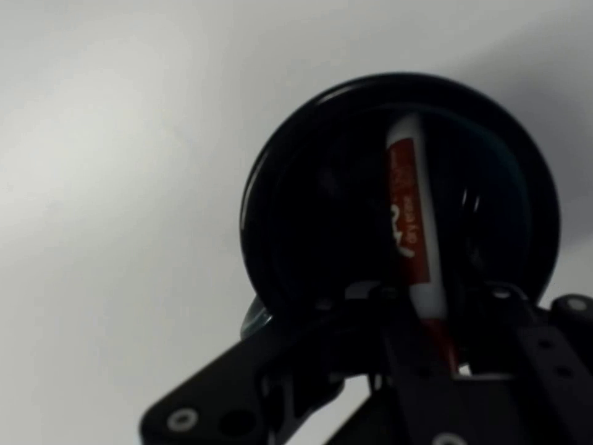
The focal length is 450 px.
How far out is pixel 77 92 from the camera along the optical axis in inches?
9.47

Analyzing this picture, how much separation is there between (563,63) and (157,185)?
0.213 m

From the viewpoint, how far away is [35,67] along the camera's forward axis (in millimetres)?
239

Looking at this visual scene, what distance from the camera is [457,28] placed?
0.208 m

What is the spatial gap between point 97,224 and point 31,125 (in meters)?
0.060

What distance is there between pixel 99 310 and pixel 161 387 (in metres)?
0.061

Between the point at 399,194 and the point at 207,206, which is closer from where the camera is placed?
the point at 399,194

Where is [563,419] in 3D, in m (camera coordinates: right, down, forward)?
(0.043, 0.032, 0.070)

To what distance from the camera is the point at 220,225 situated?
253 mm

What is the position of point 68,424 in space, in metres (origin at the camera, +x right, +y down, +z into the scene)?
(-0.147, 0.131, 0.307)

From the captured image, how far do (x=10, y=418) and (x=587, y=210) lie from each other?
37.1 centimetres

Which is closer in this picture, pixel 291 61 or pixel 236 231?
pixel 291 61

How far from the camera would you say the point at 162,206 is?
0.832ft

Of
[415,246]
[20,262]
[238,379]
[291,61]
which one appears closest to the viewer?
[238,379]

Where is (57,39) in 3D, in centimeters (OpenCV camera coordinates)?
(-11.7, -9.0, 23.4)

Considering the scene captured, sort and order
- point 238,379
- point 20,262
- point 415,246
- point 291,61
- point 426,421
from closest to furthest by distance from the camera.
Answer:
point 426,421
point 238,379
point 415,246
point 291,61
point 20,262

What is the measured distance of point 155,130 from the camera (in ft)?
0.791

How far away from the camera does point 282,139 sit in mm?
148

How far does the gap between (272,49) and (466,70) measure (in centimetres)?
9.4

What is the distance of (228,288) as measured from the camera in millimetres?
264

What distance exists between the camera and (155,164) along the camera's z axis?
0.811 feet

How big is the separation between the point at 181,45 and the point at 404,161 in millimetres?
135
